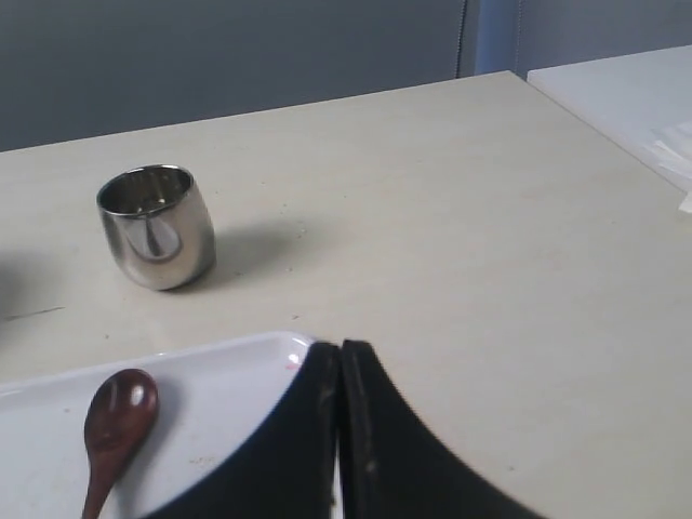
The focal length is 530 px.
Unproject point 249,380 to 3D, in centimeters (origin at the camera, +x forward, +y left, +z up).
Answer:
(32.3, 5.8, -8.6)

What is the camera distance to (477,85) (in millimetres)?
623

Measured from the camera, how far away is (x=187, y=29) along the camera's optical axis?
2.509 feet

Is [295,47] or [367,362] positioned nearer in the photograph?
[367,362]

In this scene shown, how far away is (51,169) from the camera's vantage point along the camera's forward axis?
1.879 feet

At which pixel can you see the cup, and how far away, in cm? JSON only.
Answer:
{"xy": [158, 225], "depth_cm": 35.9}

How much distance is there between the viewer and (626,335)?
1.048ft

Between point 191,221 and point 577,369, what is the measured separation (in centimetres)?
26.4

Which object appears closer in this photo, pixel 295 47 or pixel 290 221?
pixel 290 221

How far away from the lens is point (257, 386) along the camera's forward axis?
0.32 metres

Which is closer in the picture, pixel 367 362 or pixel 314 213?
pixel 367 362

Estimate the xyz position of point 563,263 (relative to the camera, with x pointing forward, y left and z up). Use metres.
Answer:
(0.373, -0.152, -0.018)

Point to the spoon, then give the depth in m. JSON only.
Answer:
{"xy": [116, 423], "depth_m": 0.294}

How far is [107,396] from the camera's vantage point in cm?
30.7

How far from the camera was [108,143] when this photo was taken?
611mm

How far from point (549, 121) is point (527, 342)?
293mm

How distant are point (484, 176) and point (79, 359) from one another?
0.35 metres

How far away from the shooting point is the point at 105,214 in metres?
0.36

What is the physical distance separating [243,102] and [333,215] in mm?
466
